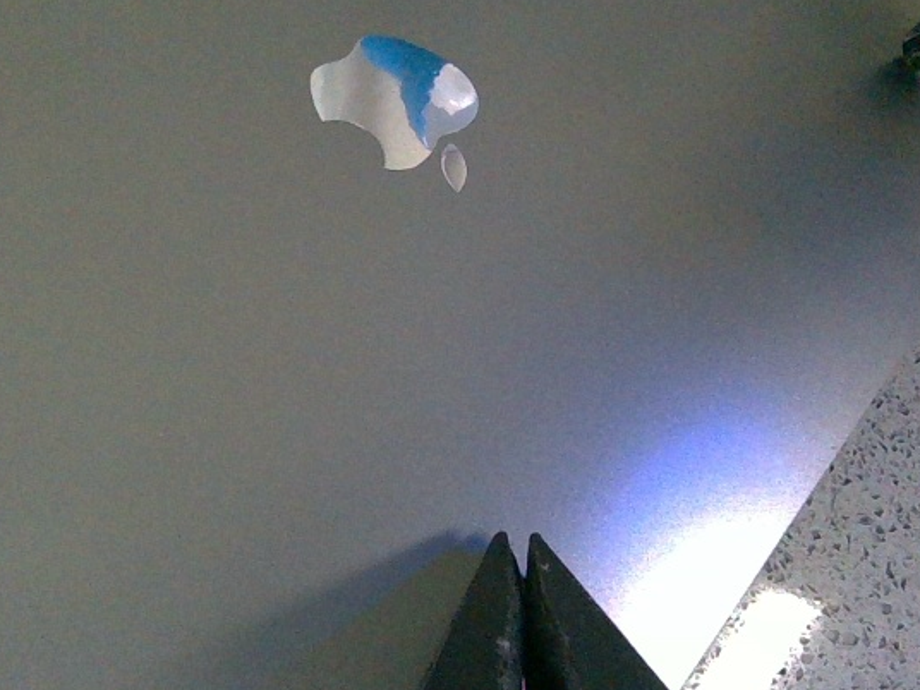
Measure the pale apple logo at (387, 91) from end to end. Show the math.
Physical size ≈ 2.2 cm
Edges: (343, 58), (444, 135)
Apparent size = √((444 - 343)² + (135 - 58)²) = 127 px
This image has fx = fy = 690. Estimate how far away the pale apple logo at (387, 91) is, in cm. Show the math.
Distance from the camera = focal length · physical size / apparent size = 690 · 2.2 / 127 = 12.0 cm
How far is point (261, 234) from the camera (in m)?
0.108
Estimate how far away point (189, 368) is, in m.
0.101
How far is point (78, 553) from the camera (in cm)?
9.3
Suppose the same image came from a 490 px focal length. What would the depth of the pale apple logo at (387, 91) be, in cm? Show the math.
Distance from the camera = focal length · physical size / apparent size = 490 · 2.2 / 127 = 8.5 cm
